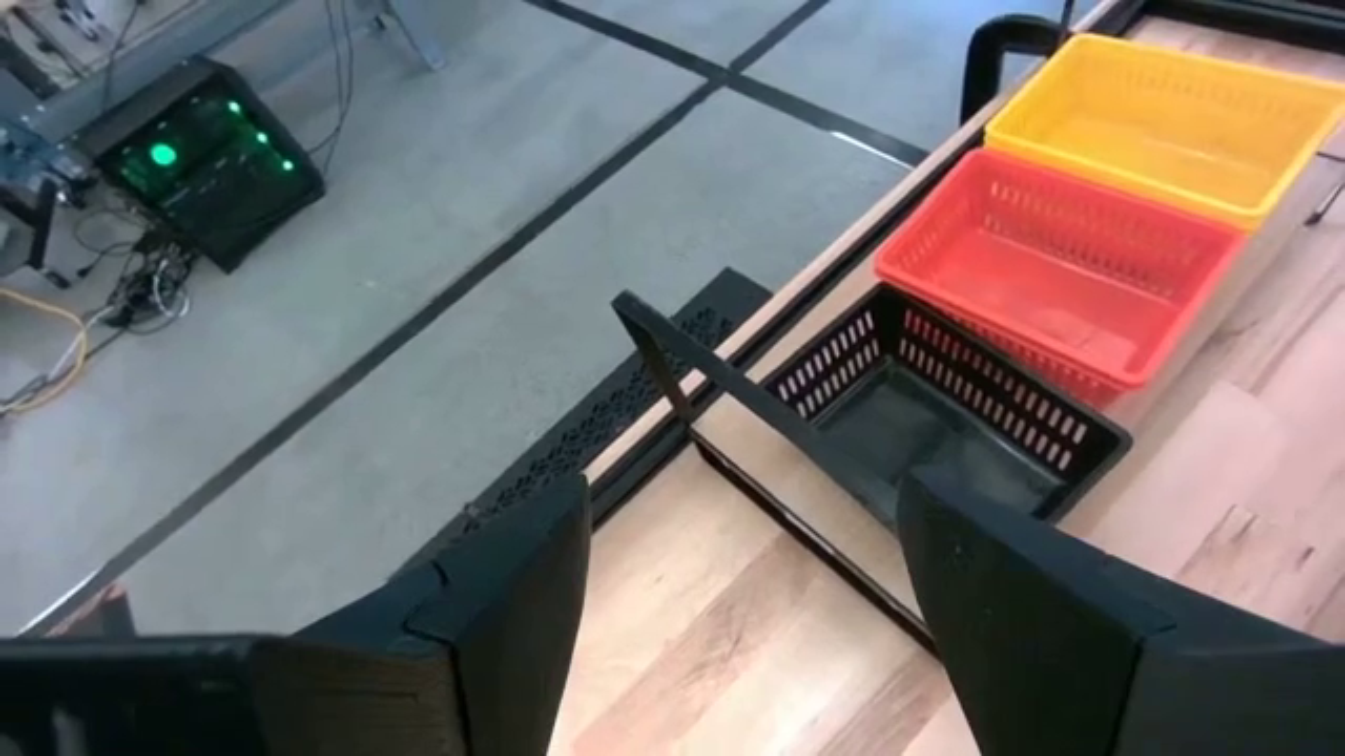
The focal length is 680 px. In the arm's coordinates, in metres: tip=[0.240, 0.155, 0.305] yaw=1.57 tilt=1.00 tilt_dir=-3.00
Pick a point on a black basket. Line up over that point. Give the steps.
Black basket: at (948, 410)
Going straight down, the gripper lands: below the picture
Error right in the picture ≈ 0.094 m
Error up in the picture ≈ 0.180 m
Picture right, in the arm's axes = (cos(yaw), sin(yaw)) = (cos(1.57), sin(1.57)) = (0.001, 1.000)
Picture up, in the arm's axes = (-sin(yaw), cos(yaw)) = (-1.000, 0.001)
Move = error right × picture right + error up × picture up = 0.094 × (0.001, 1.000) + 0.180 × (-1.000, 0.001) = (-0.180, 0.094) m
Target = tip + move = (0.240, 0.155) + (-0.180, 0.094) = (0.060, 0.249) m
Distance to move = √((-0.180)² + 0.094²) = 0.203 m
Lined up before the move (within 0.02 m)? 0.203 ≥ 0.02, so no
